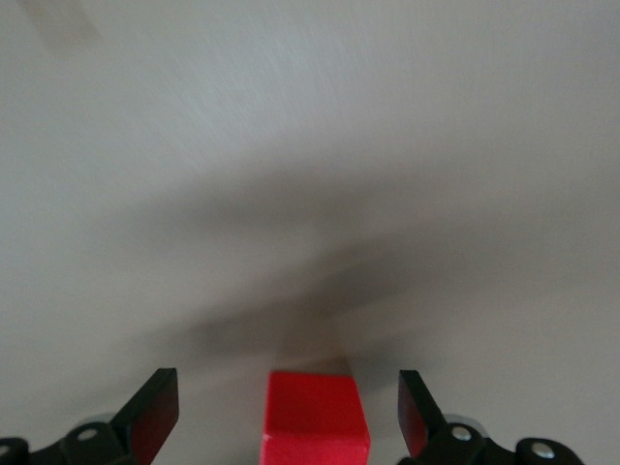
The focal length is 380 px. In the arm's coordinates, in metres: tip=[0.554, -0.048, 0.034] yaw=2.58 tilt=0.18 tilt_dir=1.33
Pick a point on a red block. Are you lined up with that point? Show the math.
Red block: pixel (315, 421)
Going straight down, the gripper lands at: (289, 335)
Offset right in the picture: about 0.011 m
Offset up in the picture: about -0.019 m
Picture right, in the arm's axes = (cos(yaw), sin(yaw)) = (cos(2.58), sin(2.58)) = (-0.846, 0.533)
Picture up, in the arm's axes = (-sin(yaw), cos(yaw)) = (-0.533, -0.846)
Move = offset right * picture right + offset up * picture up = 0.011 * (-0.846, 0.533) + (-0.019) * (-0.533, -0.846) = (0.001, 0.022) m
Target = tip + move = (0.554, -0.048) + (0.001, 0.022) = (0.555, -0.026) m
Distance to move = sqrt(0.001^2 + 0.022^2) = 0.022 m
Lined up (within 0.02 m)? 0.022 >= 0.02, so no
